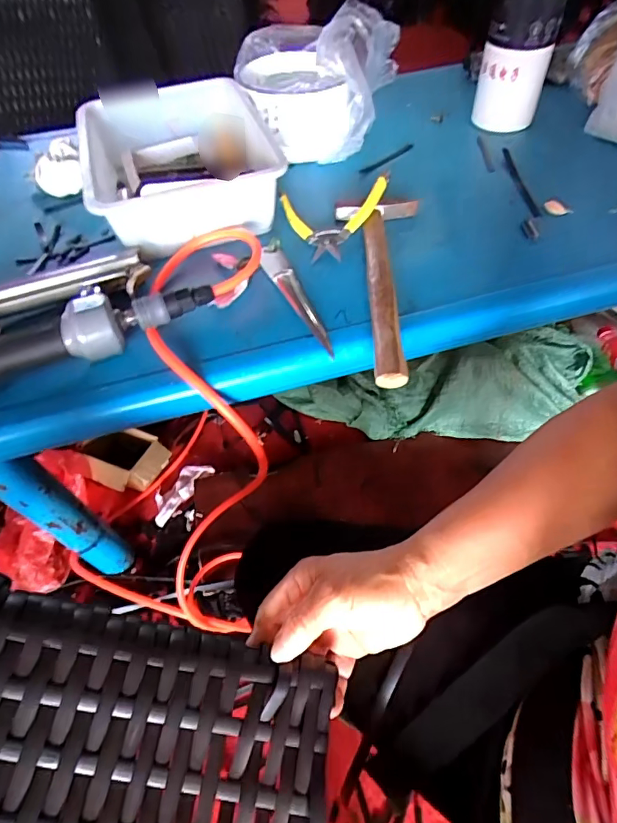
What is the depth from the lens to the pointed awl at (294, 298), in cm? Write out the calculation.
Edge pixels: (264, 246), (332, 356)
Physical size parallel to the image plane ≈ 13.0 cm
Apparent size = √((332 − 264)² + (356 − 246)²) = 129 px
Focal length ≈ 470 px
Depth = focal length × physical size / apparent size = 470 × 13.0 / 129 = 47.4 cm
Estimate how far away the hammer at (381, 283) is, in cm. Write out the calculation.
Edge pixels: (387, 200), (387, 389)
Physical size parallel to the image plane ≈ 18.5 cm
Apparent size = 389 − 200 = 189 px
Depth = focal length × physical size / apparent size = 470 × 18.5 / 189 = 46.0 cm
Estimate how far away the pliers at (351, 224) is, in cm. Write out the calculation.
Edge pixels: (280, 203), (388, 183)
Physical size parallel to the image plane ≈ 12.1 cm
Apparent size = √((388 − 280)² + (203 − 183)²) = 110 px
Depth = focal length × physical size / apparent size = 470 × 12.1 / 110 = 51.7 cm
